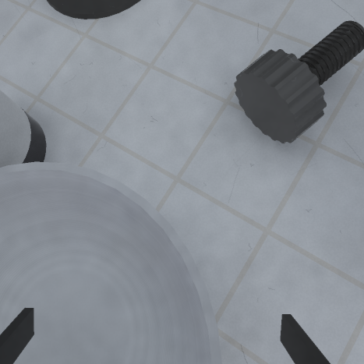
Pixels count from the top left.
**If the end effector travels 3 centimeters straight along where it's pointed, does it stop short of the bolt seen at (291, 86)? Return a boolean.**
False

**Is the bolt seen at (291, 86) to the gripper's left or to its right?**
Right.

